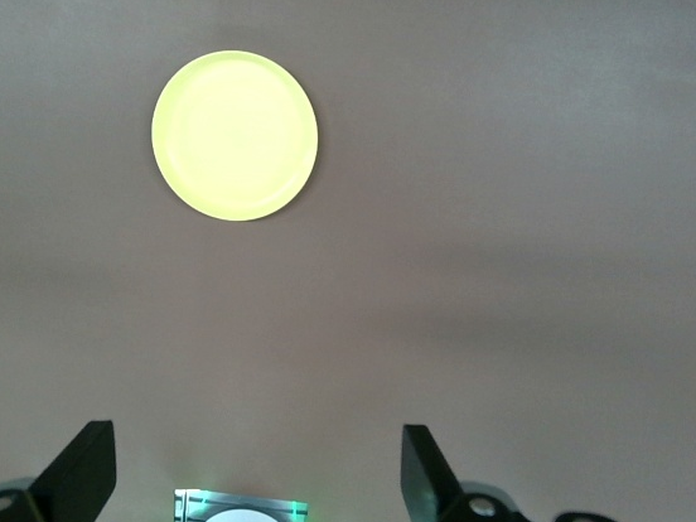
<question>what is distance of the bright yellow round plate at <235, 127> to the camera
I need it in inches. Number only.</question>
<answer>21.8</answer>
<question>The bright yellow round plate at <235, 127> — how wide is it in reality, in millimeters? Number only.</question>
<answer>186</answer>
